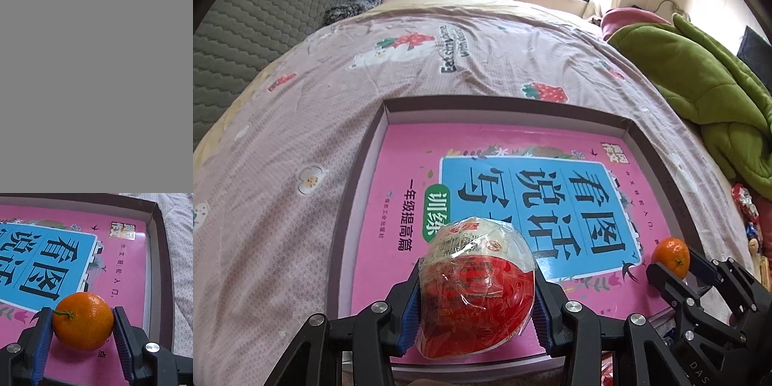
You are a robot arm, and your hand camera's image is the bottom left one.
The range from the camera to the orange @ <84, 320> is 9.9 cm.
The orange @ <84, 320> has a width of 3.6 cm.
